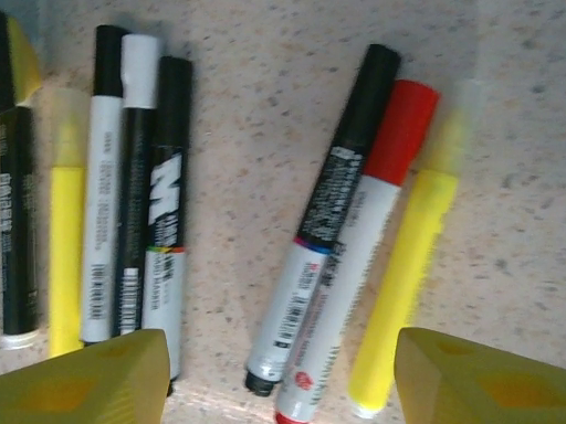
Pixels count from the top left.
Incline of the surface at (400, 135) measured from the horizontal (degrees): 1
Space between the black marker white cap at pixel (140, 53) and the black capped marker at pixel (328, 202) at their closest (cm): 8
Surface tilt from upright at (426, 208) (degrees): 79
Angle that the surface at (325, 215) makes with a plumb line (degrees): 88
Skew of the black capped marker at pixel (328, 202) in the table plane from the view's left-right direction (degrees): 69
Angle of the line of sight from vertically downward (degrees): 12
